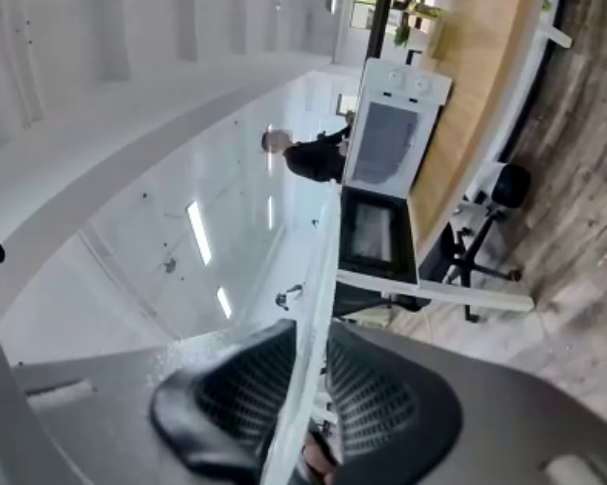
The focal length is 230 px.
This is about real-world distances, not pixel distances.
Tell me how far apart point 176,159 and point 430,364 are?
3921 mm

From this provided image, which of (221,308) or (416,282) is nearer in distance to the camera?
(416,282)

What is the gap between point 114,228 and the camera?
95.25 inches

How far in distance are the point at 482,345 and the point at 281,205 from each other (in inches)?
229.60

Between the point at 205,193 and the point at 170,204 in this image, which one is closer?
the point at 170,204

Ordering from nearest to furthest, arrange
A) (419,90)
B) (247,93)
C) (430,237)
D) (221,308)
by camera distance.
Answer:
(419,90) → (430,237) → (247,93) → (221,308)

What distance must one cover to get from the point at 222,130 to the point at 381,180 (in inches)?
165.43

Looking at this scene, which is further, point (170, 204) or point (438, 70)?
point (170, 204)

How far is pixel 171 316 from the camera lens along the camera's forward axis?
3.856 meters

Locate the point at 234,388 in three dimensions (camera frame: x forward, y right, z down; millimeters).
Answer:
(76, -24, 52)

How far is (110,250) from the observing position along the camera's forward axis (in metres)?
2.323

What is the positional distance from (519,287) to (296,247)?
18.291 feet

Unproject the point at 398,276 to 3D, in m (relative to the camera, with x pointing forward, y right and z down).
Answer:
(0.557, 0.234, 0.089)

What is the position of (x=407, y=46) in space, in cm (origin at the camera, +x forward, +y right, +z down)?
(71.7, 44.4, -81.7)

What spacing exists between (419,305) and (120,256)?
3273 mm

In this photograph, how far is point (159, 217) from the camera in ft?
10.407

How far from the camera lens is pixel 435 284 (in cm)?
84.5

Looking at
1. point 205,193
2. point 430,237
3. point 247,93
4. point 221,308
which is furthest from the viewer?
point 221,308

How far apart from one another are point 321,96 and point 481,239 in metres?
5.071

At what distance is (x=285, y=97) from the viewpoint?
4.924m

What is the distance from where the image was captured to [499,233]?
1.108m

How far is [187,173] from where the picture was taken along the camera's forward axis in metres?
3.502

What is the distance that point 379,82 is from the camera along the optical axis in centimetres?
50.8
